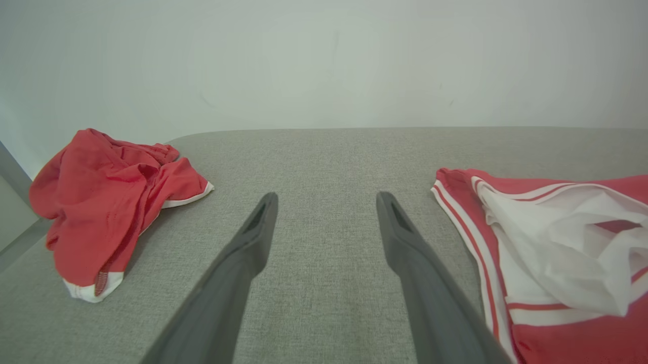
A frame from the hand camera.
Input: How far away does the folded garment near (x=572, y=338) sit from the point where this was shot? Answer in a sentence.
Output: The camera sees the folded garment near (x=572, y=338) at a depth of 137 mm.
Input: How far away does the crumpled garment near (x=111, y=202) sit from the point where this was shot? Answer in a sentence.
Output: The camera sees the crumpled garment near (x=111, y=202) at a depth of 217 mm.
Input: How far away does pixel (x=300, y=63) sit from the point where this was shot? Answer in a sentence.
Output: The camera sees pixel (x=300, y=63) at a depth of 529 mm.
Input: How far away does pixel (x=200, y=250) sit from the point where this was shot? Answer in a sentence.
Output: The camera sees pixel (x=200, y=250) at a depth of 216 mm.
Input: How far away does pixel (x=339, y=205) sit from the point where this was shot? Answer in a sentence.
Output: The camera sees pixel (x=339, y=205) at a depth of 248 mm.
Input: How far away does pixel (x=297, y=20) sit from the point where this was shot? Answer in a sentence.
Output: The camera sees pixel (x=297, y=20) at a depth of 486 mm.
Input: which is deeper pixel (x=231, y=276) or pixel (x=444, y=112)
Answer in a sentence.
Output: Measured from the camera, the farther of pixel (x=231, y=276) and pixel (x=444, y=112) is pixel (x=444, y=112).
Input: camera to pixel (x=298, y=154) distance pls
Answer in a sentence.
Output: The camera sees pixel (x=298, y=154) at a depth of 343 mm.
